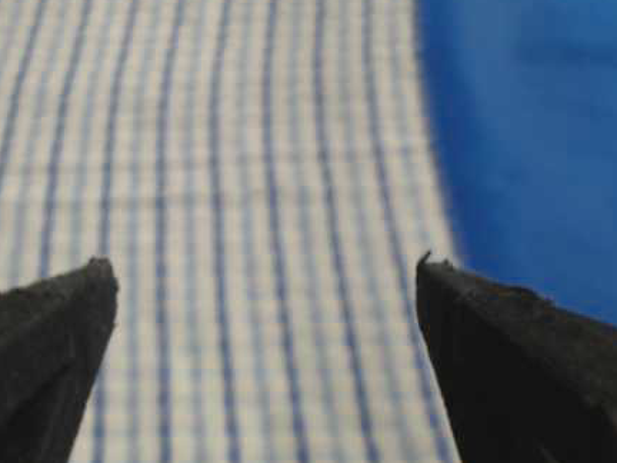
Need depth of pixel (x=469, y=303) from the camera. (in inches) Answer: 5.1 inches
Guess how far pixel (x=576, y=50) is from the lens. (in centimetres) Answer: 49.1 centimetres
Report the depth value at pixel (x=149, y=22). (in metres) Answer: 0.489 metres
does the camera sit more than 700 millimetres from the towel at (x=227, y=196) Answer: No
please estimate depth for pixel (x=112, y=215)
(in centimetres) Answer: 41.5 centimetres
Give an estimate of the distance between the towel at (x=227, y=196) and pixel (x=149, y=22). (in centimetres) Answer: 12.5 centimetres
